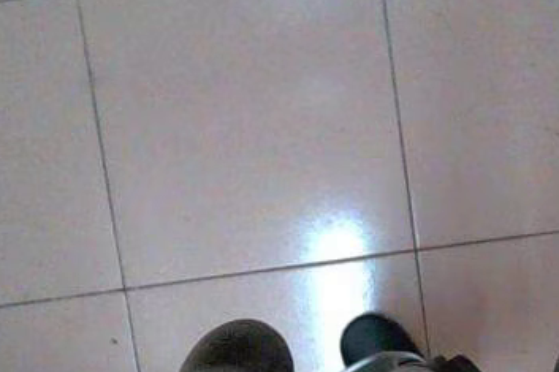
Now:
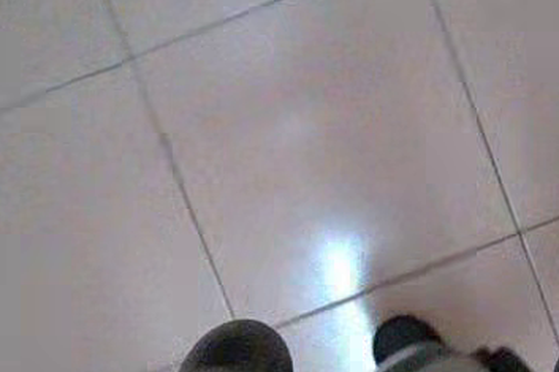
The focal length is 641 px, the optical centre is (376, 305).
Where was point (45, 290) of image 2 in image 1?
out of view
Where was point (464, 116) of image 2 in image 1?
[389, 122]
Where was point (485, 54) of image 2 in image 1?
[423, 65]
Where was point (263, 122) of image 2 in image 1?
[191, 82]
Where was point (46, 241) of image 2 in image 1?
out of view
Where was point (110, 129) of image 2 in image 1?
[41, 53]
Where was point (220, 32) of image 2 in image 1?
out of view
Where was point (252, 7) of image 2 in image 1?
out of view
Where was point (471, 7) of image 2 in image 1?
[420, 15]
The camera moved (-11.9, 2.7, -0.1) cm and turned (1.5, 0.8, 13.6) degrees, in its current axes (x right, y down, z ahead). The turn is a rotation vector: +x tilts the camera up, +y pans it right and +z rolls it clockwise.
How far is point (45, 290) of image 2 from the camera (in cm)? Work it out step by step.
In image 1: out of view, so can't triangulate
Depth ~ 62.3 cm
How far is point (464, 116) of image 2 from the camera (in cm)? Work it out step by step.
In image 1: (389, 122)
Lens distortion: small
Corrected for the turn = (389, 122) rotated by (-1.5, -0.8, -13.6) degrees = (339, 143)
Shift in x = 339 - 464 = -125 px
Pixels from centre = 339 - 376 = -37 px
Depth = (focal length * move right - pixels from centre * move ahead) / shift = (641 * (-11.9) - (-37) * (-0.1)) / (-125) = (-7627.9 - 3.7) / (-125) = -7631.6 / (-125) = 61.1 cm
